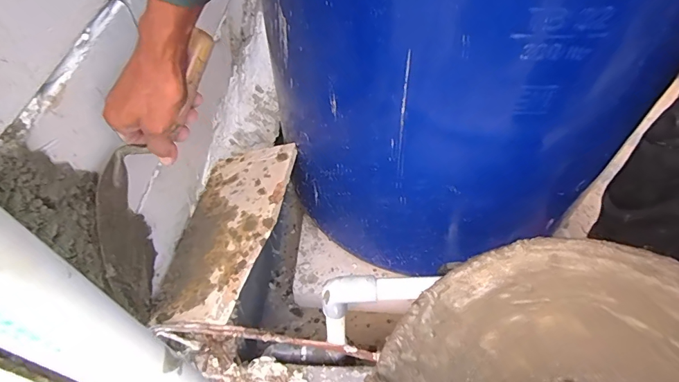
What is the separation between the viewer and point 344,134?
1.915 ft

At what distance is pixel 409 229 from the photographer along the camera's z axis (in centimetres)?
67.2

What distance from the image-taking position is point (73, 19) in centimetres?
41.2

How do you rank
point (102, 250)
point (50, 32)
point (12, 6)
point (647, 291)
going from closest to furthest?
point (647, 291) → point (12, 6) → point (50, 32) → point (102, 250)

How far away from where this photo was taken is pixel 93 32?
1.428ft

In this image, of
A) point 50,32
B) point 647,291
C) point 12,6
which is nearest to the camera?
point 647,291

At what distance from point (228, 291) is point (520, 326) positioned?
35.4 cm

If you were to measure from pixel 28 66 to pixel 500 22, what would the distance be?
1.462ft

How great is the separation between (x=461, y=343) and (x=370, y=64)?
315 millimetres

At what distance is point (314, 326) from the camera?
2.784 feet

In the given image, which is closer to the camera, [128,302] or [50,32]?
[50,32]

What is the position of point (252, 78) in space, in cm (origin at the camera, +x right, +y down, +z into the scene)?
(-20.3, -26.3, 95.1)

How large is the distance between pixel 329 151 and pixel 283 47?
0.17 metres

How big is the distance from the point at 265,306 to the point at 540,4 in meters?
0.73

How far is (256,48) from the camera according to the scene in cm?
100.3

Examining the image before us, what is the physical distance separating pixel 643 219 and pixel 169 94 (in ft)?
2.25

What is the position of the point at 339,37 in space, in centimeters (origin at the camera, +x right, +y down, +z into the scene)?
(0.0, -17.9, 47.3)

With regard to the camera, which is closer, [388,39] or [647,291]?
[647,291]

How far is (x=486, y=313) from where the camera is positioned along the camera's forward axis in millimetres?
373

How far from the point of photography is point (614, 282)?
0.31m

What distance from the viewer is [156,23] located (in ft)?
1.19

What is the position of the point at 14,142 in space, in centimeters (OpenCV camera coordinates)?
(-26.9, -4.0, 33.7)

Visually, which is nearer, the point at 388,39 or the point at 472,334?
the point at 472,334
